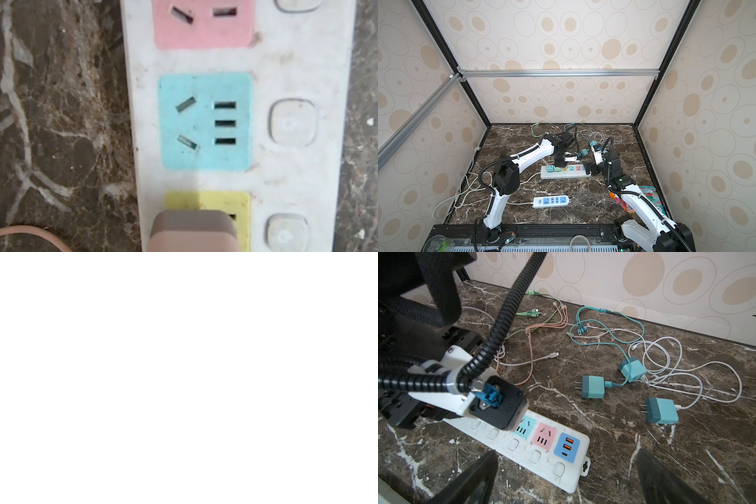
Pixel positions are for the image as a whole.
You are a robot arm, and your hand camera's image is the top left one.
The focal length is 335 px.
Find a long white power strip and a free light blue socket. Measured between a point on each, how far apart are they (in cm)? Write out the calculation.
Long white power strip: pixel (301, 177), depth: about 12.3 cm
Free light blue socket: pixel (206, 122), depth: about 12.1 cm
Gap across the image: about 4.0 cm
Depth gap = 12.3 - 12.1 = 0.2 cm
Total distance = sqrt(gap across the image^2 + depth gap^2) = sqrt(4.0^2 + 0.2^2) = 4.0 cm
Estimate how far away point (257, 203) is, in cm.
12.8
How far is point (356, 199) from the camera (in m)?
0.155
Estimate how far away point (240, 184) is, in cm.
12.7
